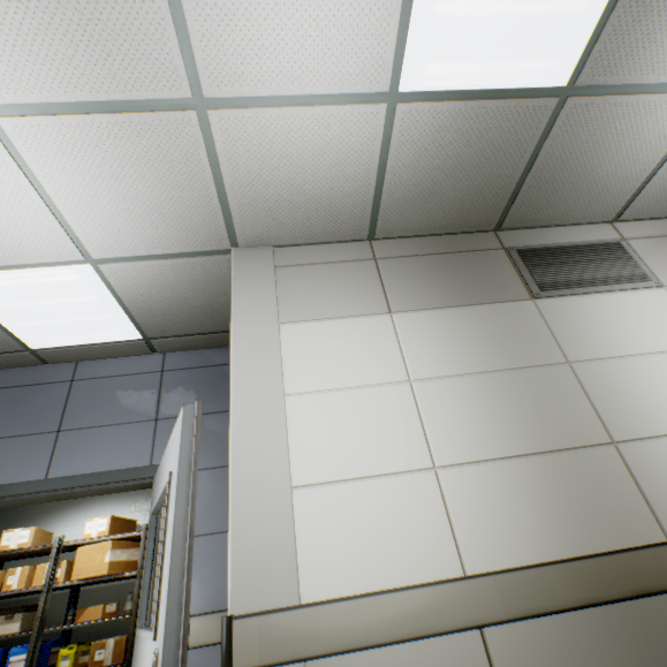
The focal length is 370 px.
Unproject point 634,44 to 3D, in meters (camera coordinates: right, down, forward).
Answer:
(1.56, -1.50, 1.94)

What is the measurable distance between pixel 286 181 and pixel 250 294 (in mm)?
744

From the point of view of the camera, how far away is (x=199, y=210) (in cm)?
237

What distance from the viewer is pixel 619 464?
193 cm

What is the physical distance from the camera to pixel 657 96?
218 cm

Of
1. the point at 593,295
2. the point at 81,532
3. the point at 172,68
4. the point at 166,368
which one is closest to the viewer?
the point at 172,68

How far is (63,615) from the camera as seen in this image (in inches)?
212

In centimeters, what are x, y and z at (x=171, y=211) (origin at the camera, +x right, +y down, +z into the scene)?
(-103, -78, 234)

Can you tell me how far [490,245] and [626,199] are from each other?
108 cm

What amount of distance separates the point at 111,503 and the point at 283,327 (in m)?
5.99

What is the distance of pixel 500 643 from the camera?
1.50m

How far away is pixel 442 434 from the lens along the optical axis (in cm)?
199

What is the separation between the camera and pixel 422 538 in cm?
170

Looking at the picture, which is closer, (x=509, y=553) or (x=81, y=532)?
(x=509, y=553)

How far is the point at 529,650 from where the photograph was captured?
1494 millimetres

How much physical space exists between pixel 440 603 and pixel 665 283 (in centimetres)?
269

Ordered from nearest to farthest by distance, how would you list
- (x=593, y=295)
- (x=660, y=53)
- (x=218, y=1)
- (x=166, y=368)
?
(x=218, y=1), (x=660, y=53), (x=593, y=295), (x=166, y=368)

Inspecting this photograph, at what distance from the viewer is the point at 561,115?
2199 millimetres

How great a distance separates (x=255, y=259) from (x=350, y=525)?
1798 millimetres

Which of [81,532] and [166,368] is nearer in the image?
[166,368]

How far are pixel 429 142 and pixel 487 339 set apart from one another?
125 centimetres

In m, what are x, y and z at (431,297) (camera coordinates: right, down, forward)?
(0.67, -0.24, 2.52)

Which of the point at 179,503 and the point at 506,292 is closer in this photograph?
the point at 179,503
